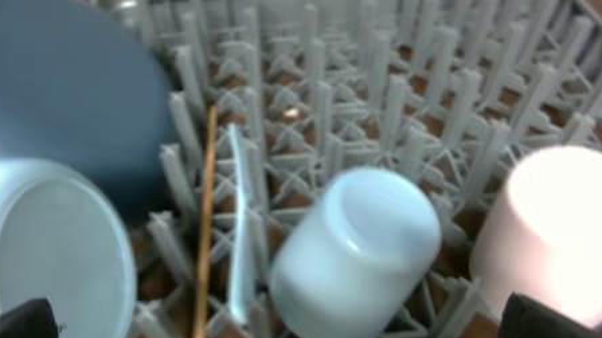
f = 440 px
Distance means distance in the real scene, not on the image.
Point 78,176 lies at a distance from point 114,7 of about 13.1 inches.
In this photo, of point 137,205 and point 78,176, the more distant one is point 137,205.
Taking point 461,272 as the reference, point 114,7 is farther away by 5.8 inches.
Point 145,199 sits 11.9 inches from the camera.
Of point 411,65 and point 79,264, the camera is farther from point 411,65.
